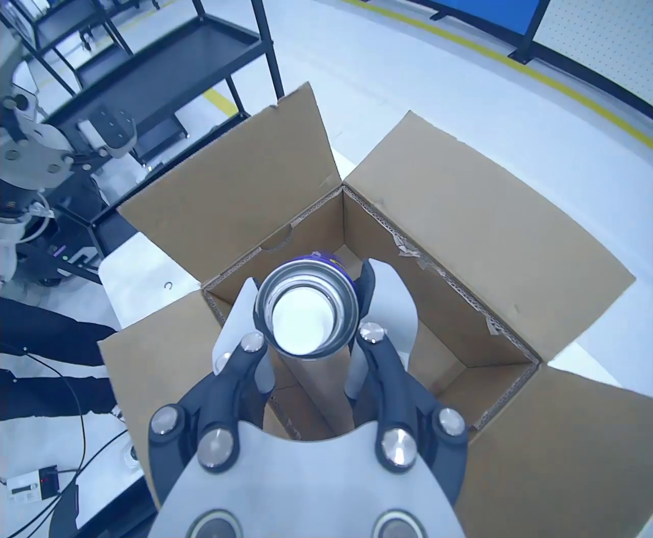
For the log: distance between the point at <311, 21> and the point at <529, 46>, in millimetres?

1729 millimetres

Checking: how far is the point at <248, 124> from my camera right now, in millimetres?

240 millimetres

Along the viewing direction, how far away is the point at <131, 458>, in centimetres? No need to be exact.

91 centimetres

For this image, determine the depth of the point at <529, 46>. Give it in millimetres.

1448 millimetres

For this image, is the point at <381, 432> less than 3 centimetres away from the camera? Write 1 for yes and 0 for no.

0

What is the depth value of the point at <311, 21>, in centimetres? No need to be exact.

203 centimetres

